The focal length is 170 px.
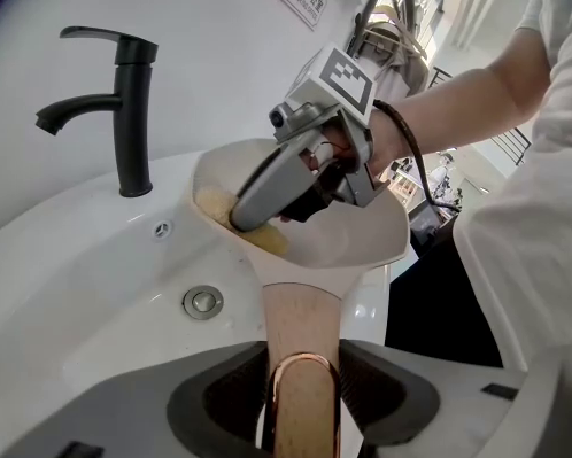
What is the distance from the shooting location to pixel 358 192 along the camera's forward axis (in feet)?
0.59

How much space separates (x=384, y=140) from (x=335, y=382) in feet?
0.74

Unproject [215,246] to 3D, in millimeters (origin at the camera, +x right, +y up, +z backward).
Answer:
(-130, -30, -308)

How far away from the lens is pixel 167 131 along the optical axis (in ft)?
0.85

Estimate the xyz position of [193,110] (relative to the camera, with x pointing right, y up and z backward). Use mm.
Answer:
(-172, 222, -278)

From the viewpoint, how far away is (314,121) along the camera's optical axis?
0.13 meters

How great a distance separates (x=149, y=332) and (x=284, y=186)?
0.26 m

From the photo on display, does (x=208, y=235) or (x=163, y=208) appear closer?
(x=163, y=208)

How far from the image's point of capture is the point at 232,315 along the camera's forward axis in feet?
0.78

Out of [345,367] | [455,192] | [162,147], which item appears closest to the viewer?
[345,367]

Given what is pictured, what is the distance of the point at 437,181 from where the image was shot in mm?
2217

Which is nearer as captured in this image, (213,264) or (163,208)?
(163,208)

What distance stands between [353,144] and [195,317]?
11.43 inches

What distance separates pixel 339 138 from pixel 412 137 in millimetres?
111

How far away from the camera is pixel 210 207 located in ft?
0.44

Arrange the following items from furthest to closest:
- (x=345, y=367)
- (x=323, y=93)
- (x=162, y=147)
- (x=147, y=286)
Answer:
1. (x=162, y=147)
2. (x=147, y=286)
3. (x=323, y=93)
4. (x=345, y=367)

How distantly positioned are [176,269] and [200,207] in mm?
181

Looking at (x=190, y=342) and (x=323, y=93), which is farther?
(x=190, y=342)

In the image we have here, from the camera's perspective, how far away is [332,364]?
0.07m

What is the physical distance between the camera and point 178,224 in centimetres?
22.5

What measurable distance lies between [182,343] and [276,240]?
7.84 inches

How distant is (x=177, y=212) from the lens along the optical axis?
0.710ft

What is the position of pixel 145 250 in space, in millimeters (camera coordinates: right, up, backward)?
(-185, -23, -195)
